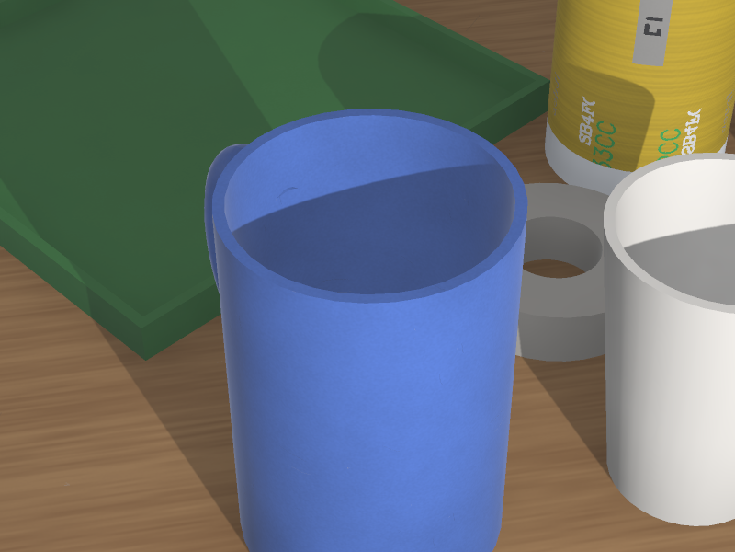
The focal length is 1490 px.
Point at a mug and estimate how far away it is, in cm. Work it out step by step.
Pixel: (368, 373)
Edge pixels: (222, 330), (516, 330)
Size in pixels = 516 - 222 = 294 px
True size: about 7.3 cm
Depth = focal length * true size / size in pixels = 1490 * 7.3 / 294 = 37.0 cm
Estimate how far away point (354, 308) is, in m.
0.334
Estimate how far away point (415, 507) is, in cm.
38.0
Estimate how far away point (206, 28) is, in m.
0.631
